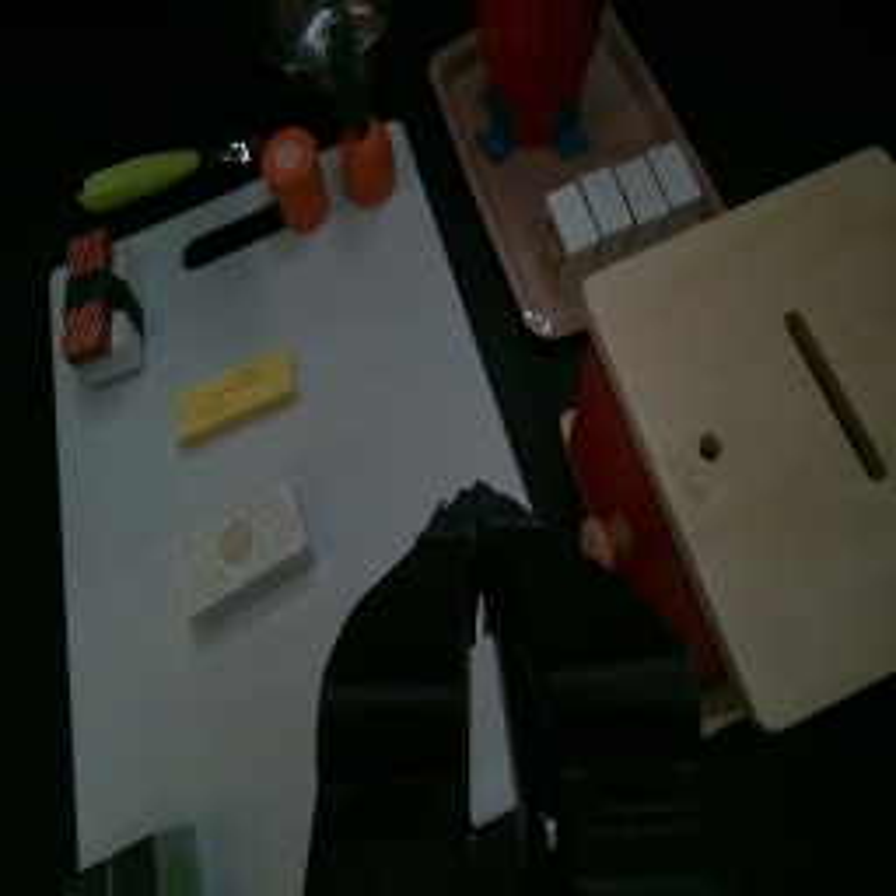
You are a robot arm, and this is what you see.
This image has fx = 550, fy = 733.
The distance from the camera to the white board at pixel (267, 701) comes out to 29 centimetres.
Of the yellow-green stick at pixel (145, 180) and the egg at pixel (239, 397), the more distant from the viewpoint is the yellow-green stick.
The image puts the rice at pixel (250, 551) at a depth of 29 centimetres.
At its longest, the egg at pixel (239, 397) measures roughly 7 centimetres.
